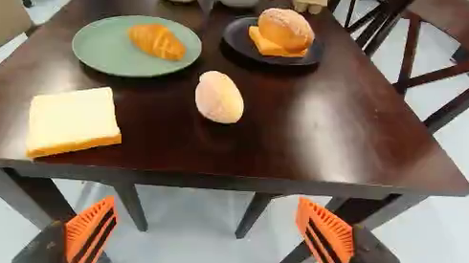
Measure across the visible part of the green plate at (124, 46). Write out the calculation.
Real size ≈ 25.1 cm
Edge pixels: (72, 46), (201, 46)
Size in pixels = 201 - 72 = 129 px
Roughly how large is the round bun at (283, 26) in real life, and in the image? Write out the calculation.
Real size ≈ 13.0 cm
Edge pixels: (260, 14), (312, 41)
Size in pixels = sqrt((312 - 260)^2 + (41 - 14)^2) = 59 px
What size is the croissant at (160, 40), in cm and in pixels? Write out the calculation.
Real size ≈ 12.7 cm
Edge pixels: (128, 30), (185, 49)
Size in pixels = sqrt((185 - 128)^2 + (49 - 30)^2) = 60 px
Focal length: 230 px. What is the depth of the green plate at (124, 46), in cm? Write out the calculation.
Distance from the camera = focal length * real size / size in pixels = 230 * 25.1 / 129 = 44.8 cm
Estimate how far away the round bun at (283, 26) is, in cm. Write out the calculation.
Distance from the camera = focal length * real size / size in pixels = 230 * 13.0 / 59 = 50.7 cm
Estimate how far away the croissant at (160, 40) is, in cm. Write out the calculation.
Distance from the camera = focal length * real size / size in pixels = 230 * 12.7 / 60 = 48.7 cm
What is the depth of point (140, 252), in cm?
88.2
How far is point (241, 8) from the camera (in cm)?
68.4
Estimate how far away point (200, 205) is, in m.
1.035
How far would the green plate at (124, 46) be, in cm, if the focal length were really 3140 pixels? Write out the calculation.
Distance from the camera = focal length * real size / size in pixels = 3140 * 25.1 / 129 = 611.0 cm
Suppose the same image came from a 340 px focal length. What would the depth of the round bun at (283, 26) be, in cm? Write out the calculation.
Distance from the camera = focal length * real size / size in pixels = 340 * 13.0 / 59 = 74.9 cm
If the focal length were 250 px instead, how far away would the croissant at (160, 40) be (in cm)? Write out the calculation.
Distance from the camera = focal length * real size / size in pixels = 250 * 12.7 / 60 = 52.9 cm
